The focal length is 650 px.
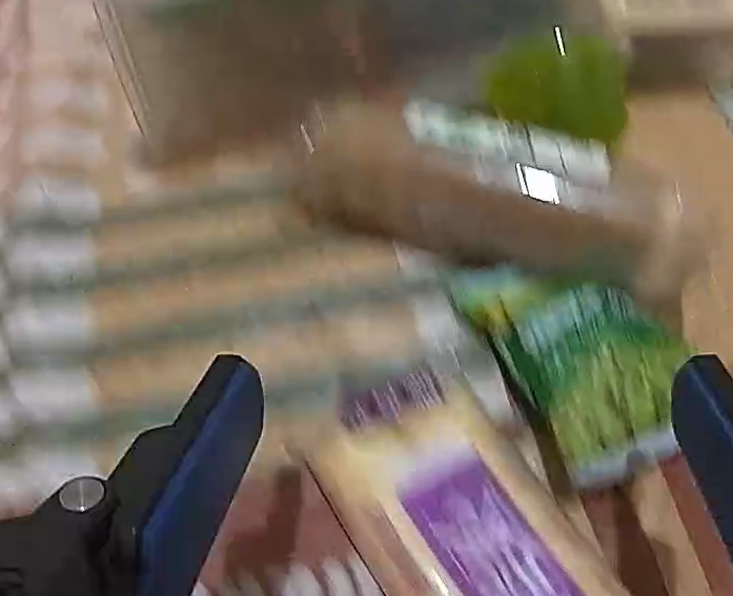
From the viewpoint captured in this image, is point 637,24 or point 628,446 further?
point 637,24

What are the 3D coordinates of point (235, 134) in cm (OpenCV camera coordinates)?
(-4.7, -5.6, 22.1)

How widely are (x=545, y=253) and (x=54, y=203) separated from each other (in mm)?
167

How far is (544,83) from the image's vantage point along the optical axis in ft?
0.611

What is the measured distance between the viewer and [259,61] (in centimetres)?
19.1

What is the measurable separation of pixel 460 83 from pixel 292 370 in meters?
0.116

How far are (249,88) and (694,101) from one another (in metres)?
0.172

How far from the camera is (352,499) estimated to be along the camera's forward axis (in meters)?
0.145

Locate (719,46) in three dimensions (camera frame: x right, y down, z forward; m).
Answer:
(0.140, -0.098, 0.216)

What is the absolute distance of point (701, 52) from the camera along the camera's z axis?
0.217 metres

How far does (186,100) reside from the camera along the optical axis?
0.201 m

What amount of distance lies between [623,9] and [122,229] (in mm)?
188

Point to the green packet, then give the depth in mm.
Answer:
(586,367), 156 mm

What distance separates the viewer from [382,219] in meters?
0.187

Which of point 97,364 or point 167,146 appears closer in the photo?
point 97,364

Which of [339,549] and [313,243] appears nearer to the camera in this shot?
[339,549]

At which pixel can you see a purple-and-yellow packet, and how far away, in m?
[522, 587], 0.127 m

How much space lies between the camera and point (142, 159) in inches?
8.77

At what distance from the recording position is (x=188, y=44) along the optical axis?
179mm
